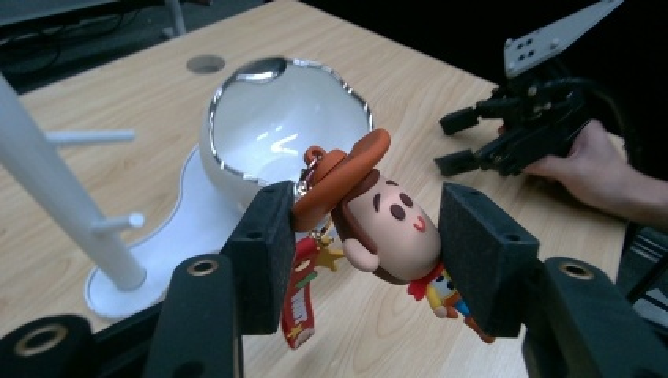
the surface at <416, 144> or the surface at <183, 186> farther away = The surface at <416, 144>
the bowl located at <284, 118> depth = 320mm
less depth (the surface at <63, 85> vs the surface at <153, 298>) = The surface at <153, 298>
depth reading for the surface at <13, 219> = 283mm
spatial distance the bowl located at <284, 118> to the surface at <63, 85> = 292mm
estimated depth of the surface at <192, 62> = 458mm
